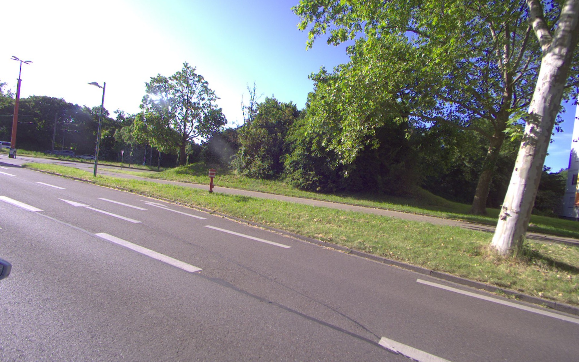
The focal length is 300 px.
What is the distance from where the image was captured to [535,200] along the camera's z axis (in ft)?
22.2

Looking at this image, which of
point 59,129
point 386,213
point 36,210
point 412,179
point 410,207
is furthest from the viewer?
point 59,129

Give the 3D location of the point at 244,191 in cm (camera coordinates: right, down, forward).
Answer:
(-322, 12, 2081)

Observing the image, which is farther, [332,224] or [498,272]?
[332,224]

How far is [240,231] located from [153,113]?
106 feet

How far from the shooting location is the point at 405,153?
21055 millimetres

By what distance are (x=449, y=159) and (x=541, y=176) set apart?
19.0 meters

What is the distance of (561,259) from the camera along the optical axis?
7.30 m

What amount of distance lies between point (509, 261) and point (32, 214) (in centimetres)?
1162

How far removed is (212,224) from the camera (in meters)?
9.34

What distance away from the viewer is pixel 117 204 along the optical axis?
1123 cm

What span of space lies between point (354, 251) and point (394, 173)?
12732 millimetres

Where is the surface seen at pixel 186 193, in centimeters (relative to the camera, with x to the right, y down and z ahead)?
(-528, 21, 1513)

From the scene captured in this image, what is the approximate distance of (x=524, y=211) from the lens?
6810 mm

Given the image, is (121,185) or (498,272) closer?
(498,272)

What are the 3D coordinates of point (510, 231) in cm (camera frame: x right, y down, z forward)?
(513, 95, 696)

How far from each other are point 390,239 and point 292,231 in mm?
2905

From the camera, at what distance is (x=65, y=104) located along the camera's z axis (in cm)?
7485

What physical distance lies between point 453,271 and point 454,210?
1352cm

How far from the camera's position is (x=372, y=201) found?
59.6ft

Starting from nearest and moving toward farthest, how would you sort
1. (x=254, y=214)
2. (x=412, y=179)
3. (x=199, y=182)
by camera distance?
(x=254, y=214)
(x=412, y=179)
(x=199, y=182)

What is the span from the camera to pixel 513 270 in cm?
643

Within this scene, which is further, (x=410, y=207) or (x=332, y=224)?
(x=410, y=207)
